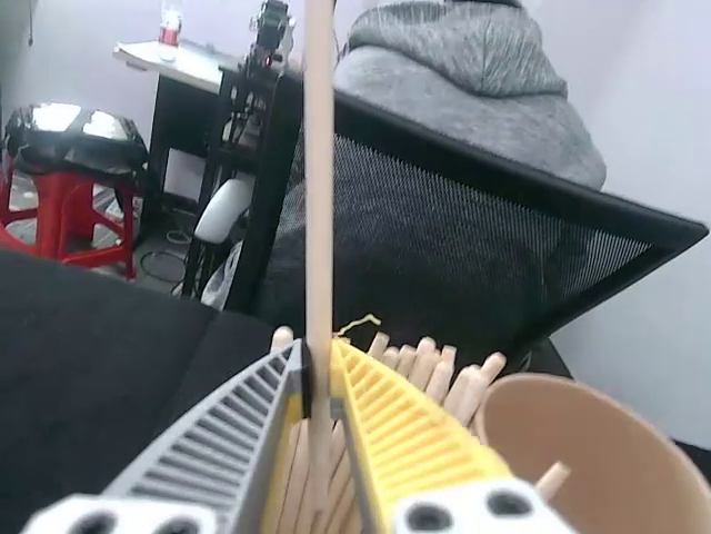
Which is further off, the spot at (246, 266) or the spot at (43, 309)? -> the spot at (246, 266)
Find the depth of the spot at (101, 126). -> 141.5 cm
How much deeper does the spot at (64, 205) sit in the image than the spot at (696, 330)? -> 43.2 cm
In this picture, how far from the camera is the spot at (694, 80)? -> 112.9 cm
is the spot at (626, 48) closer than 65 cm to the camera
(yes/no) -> no
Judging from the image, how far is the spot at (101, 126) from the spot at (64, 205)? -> 24.2 cm
